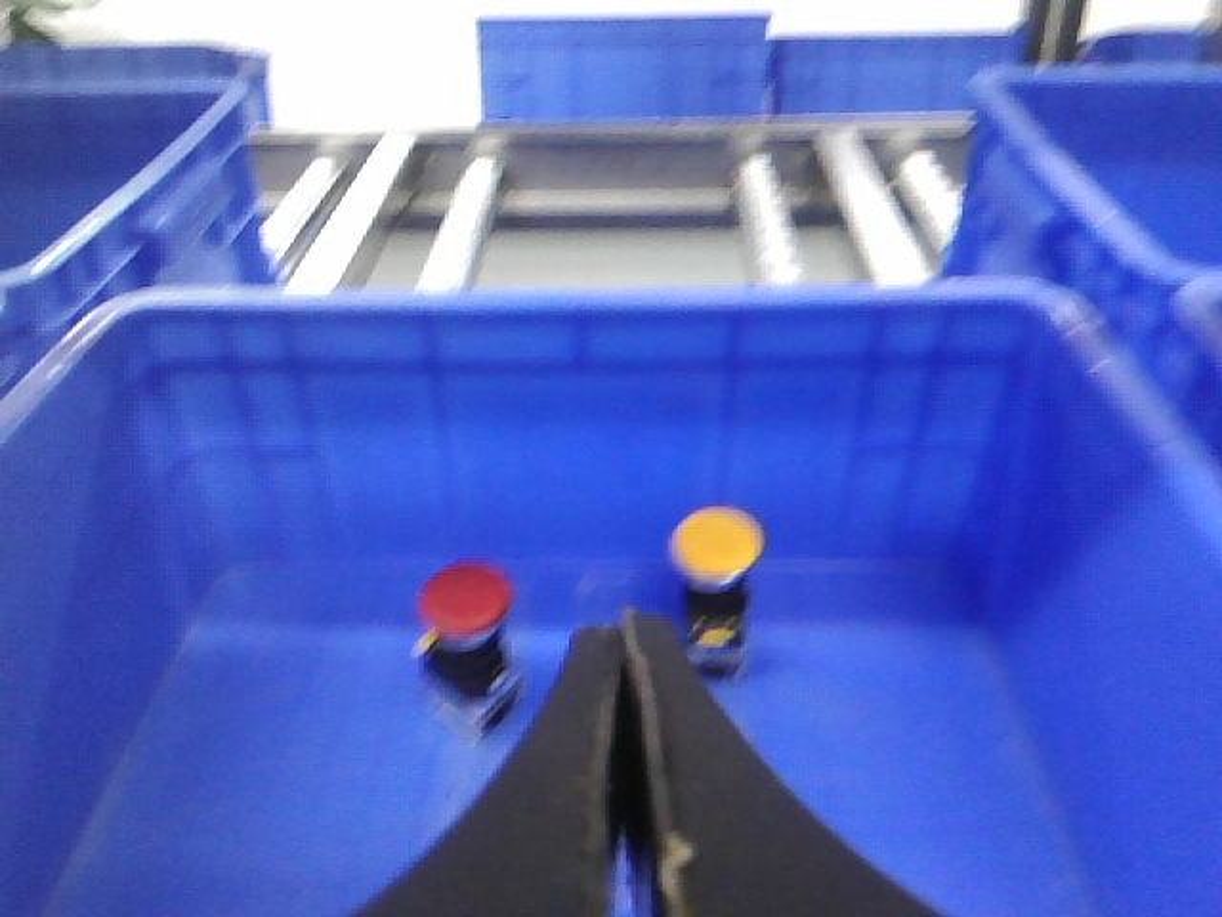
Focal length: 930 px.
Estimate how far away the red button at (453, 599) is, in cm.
37.6
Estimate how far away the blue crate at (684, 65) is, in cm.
118.5
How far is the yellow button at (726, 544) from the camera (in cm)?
39.9
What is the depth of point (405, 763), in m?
0.401
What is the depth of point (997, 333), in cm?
40.4
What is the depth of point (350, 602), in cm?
47.2
